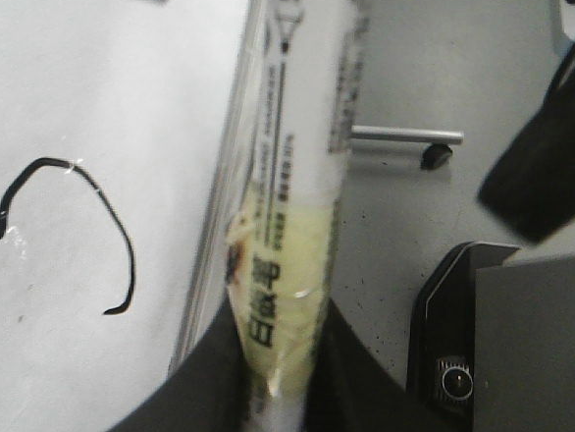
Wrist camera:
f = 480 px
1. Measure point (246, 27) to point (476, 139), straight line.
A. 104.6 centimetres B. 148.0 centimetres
A
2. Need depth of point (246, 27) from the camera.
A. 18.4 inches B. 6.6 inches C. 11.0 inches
C
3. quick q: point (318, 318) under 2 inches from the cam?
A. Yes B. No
B
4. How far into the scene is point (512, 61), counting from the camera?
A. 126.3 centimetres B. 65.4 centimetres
A
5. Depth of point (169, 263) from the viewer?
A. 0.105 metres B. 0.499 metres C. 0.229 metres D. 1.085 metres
C
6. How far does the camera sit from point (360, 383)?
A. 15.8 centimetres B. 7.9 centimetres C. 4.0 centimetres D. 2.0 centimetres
B
